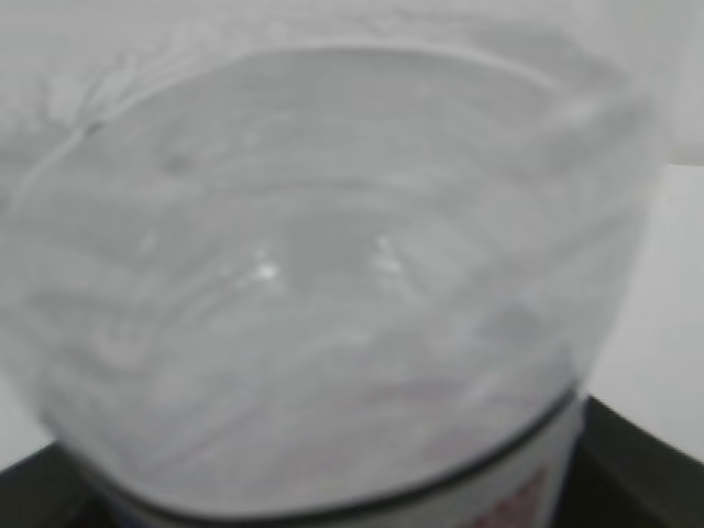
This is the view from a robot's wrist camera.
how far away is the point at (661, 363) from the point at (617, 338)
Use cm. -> About 1.7 cm apart.
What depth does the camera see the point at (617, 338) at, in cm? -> It's roughly 20.4 cm from the lens.
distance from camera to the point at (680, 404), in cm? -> 17.9 cm from the camera.
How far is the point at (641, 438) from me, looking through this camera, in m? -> I'd estimate 0.075 m.
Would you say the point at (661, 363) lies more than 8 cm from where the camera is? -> yes
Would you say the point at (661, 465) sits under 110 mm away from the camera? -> yes
